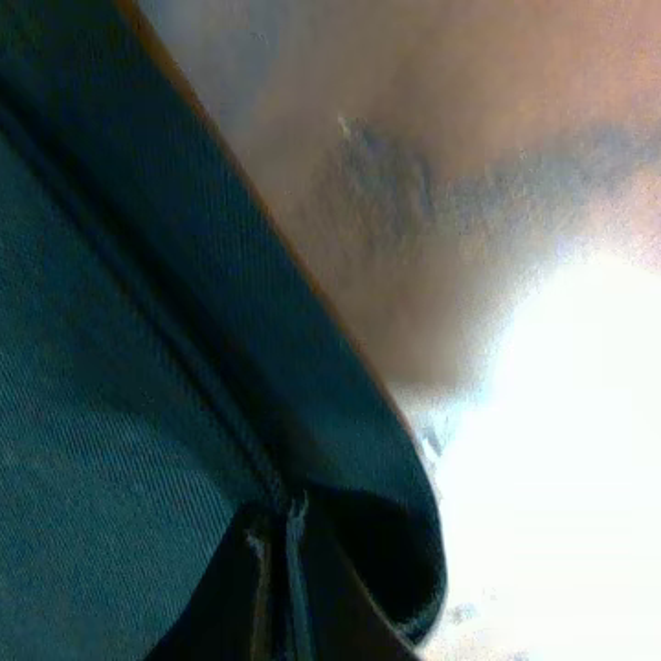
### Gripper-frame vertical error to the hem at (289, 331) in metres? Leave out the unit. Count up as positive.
0.029

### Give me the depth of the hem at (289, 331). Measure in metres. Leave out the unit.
0.101

